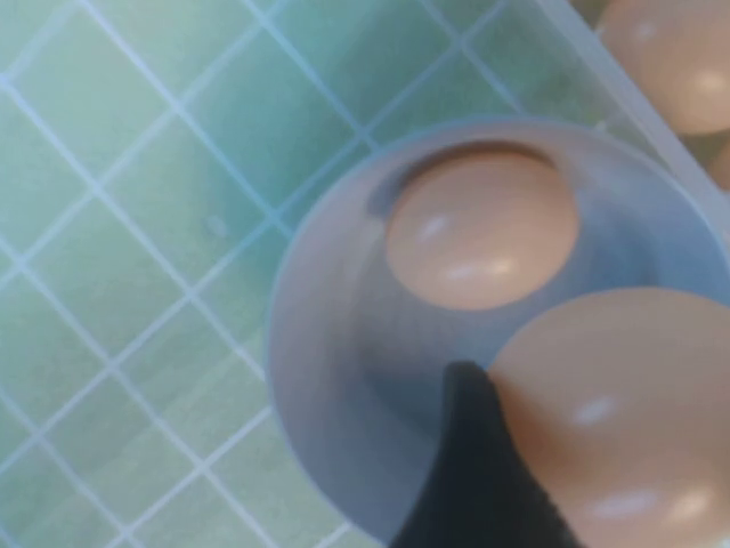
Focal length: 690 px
Hey, how wide's the front-row egg located at [483, 228]?
Answer: approximately 1.9 inches
If I'm looking through this camera, how far away is the front-row egg located at [483, 228]?
Answer: approximately 6.8 inches
